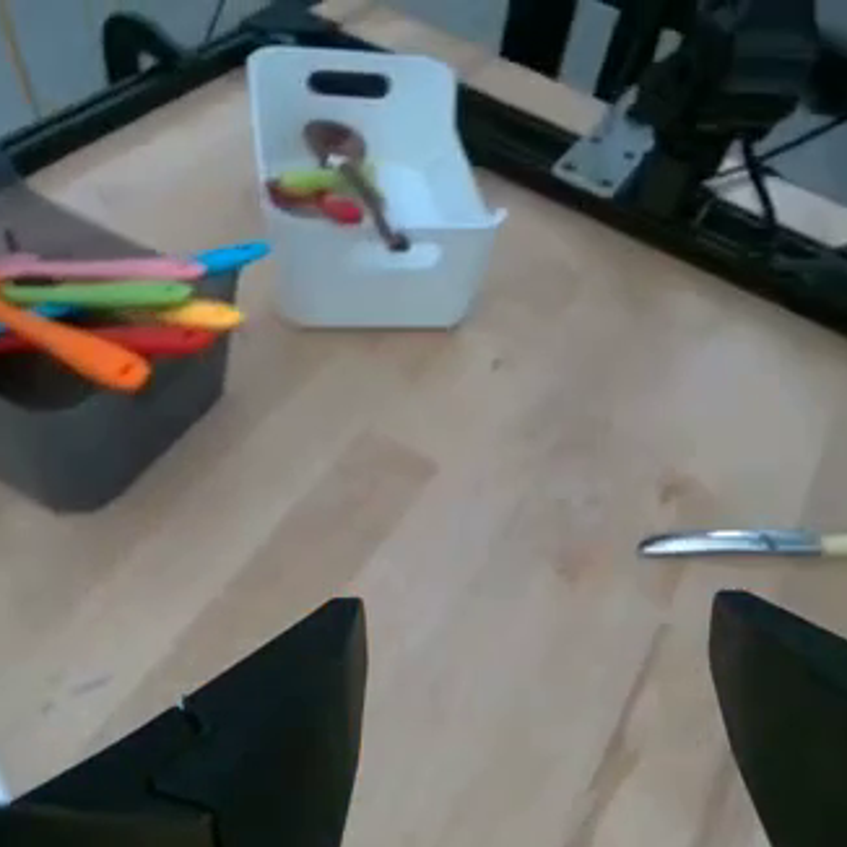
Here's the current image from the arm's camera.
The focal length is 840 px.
gripper close to the white bin @ (357,284): should it move right or left to back off? Answer: Right.
do the fingertips overshoot the white bin @ (357,284) when the gripper goes 0.16 m forward? Return a boolean. Answer: False
